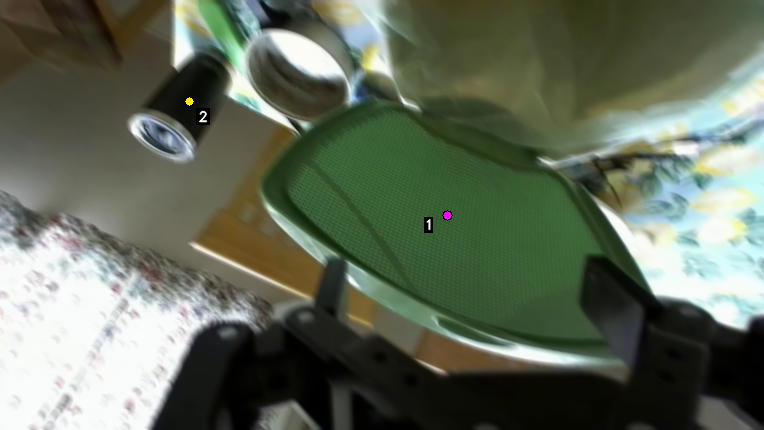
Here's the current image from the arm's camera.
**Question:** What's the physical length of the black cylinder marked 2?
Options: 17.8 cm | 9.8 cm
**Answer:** 17.8 cm

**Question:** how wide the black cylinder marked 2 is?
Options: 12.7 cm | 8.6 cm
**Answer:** 8.6 cm

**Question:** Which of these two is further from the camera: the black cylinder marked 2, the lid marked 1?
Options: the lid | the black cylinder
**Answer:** the black cylinder

